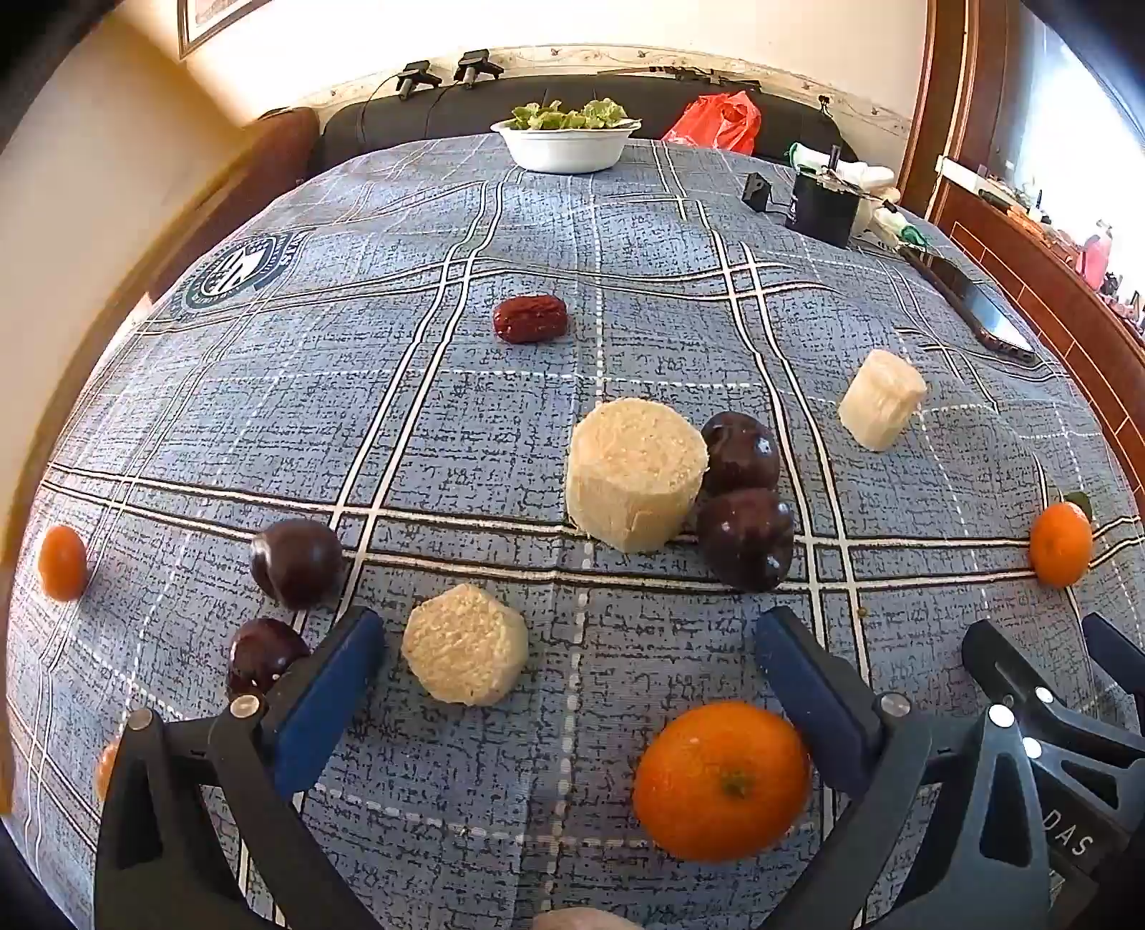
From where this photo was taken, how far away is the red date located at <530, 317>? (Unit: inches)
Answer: 6.8 in, roughly.
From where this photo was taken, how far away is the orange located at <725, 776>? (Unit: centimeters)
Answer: Maybe 6.6 cm.
